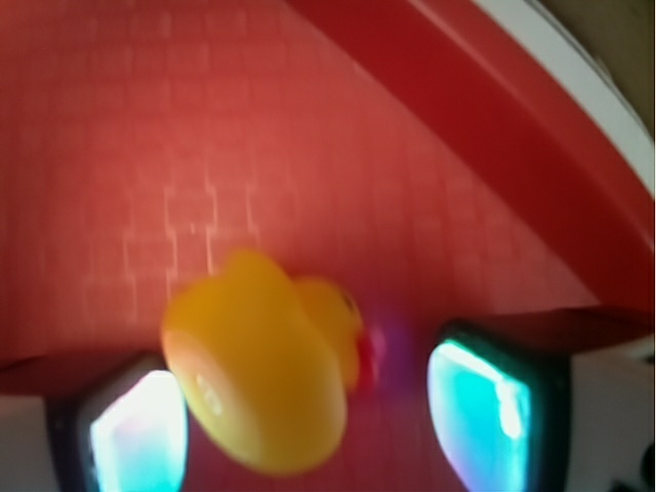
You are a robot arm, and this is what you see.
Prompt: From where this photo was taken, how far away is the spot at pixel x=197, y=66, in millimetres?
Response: Looks like 74 millimetres.

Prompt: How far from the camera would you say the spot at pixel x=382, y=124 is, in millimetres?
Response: Maybe 80 millimetres.

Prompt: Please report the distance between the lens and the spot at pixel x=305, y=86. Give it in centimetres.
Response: Looks like 7.8 centimetres.

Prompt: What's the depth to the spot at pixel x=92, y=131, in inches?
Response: 2.8 inches, roughly.

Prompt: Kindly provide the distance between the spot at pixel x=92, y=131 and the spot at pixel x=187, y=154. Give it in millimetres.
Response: About 21 millimetres, straight-line.

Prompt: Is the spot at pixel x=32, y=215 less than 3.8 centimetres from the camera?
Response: No

